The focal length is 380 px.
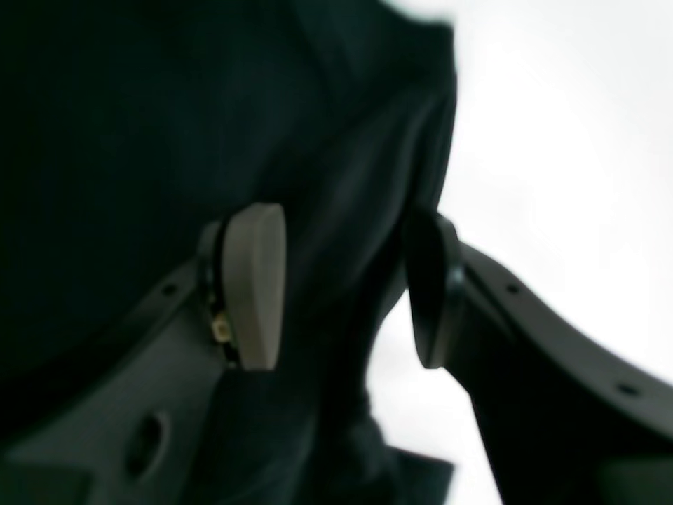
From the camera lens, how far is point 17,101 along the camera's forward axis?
13.0 cm

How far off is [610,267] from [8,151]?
24.3cm

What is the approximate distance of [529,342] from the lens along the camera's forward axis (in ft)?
0.21

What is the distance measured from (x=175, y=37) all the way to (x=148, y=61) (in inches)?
0.50

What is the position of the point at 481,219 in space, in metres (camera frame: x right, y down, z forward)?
(0.064, -0.014, 0.168)

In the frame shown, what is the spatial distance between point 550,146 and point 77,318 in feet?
0.67

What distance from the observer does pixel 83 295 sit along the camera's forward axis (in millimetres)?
135

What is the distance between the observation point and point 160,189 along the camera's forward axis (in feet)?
0.45

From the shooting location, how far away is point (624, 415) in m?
0.05

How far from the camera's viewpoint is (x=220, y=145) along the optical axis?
137 millimetres

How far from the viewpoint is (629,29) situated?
6.87 inches

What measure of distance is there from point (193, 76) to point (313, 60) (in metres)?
0.04

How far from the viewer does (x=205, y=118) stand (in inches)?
5.35

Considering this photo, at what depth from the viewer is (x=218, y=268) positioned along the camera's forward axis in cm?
8.7

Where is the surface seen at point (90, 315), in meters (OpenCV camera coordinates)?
(-0.086, 0.022, 0.135)

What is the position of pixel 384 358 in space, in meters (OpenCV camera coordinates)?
(0.019, 0.041, 0.148)

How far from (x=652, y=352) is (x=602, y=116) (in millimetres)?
110

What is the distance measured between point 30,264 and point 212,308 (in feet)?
0.30
